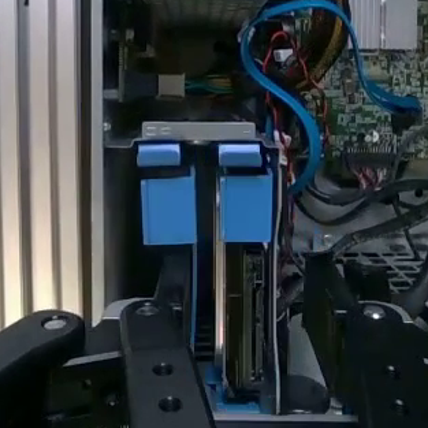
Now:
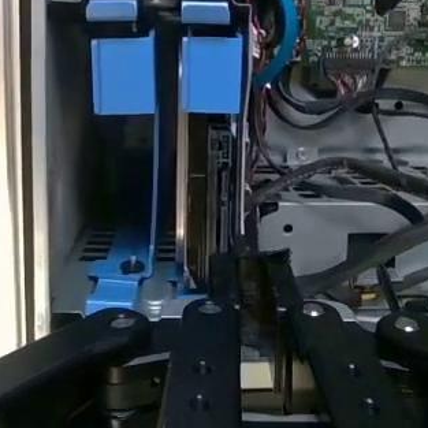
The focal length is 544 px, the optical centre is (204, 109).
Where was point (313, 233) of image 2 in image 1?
hidden
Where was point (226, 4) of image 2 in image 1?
[257, 148]
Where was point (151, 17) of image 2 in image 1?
[191, 155]
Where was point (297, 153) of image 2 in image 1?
[323, 240]
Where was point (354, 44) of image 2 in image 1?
[374, 139]
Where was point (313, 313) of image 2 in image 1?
on the gripper
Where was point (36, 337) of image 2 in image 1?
out of view
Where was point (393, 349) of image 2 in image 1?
on the gripper
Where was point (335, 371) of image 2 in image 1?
on the gripper
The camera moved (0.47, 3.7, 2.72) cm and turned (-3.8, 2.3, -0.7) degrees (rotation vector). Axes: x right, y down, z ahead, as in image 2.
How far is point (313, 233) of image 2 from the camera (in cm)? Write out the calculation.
In image 1: hidden, so can't triangulate
Estimated depth ≈ 25.6 cm
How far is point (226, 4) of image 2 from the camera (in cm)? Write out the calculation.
In image 1: (257, 148)
Lens distortion: small
With the camera's turn undone = (257, 148) rotated by (3.8, -2.3, 0.7) degrees = (235, 112)
Shift in y = 112 − 4 = 108 px
Pixels from centre = 112 − 109 = 3 px
Depth = (focal length × move down − pixels from centre × move ahead) / shift = (544 × 3.7 − 3 × 2.72) / 108 = (2012.8 − 8.16) / 108 = 2004.64 / 108 = 18.6 cm
